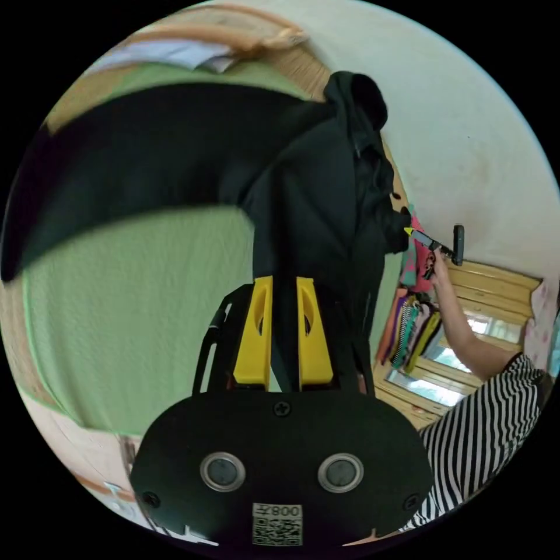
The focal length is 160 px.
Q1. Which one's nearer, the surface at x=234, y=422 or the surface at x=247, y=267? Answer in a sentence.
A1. Of the surface at x=234, y=422 and the surface at x=247, y=267, the shallower in depth is the surface at x=234, y=422.

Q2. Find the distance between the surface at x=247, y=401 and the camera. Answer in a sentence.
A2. Looking through the camera, the surface at x=247, y=401 is about 4.8cm away.

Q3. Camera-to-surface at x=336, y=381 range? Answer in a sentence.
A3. The photo places the surface at x=336, y=381 at a depth of 6.1cm.

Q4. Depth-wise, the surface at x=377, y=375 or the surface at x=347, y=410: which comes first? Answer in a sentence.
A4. When the surface at x=377, y=375 and the surface at x=347, y=410 are compared by distance to the camera, the closer is the surface at x=347, y=410.

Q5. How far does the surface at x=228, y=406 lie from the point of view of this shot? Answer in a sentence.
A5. From the lens, the surface at x=228, y=406 is about 4.6cm away.

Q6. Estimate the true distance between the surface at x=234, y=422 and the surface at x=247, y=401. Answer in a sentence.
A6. The surface at x=234, y=422 and the surface at x=247, y=401 are 0.9cm apart.

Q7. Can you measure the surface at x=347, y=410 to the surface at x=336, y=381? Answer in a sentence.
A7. distance from the surface at x=347, y=410 to the surface at x=336, y=381 is roughly 1.7cm

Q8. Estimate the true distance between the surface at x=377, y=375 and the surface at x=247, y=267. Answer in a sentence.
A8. The real-world distance between the surface at x=377, y=375 and the surface at x=247, y=267 is approximately 174.7cm.

